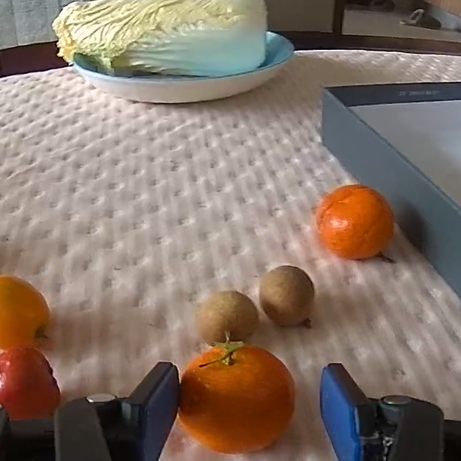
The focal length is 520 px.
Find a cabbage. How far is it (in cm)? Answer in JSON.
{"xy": [185, 31], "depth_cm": 41.1}
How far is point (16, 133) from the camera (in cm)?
37.5
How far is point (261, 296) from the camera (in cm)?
21.9
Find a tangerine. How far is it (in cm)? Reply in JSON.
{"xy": [236, 390], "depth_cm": 15.1}
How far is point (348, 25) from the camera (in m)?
2.644
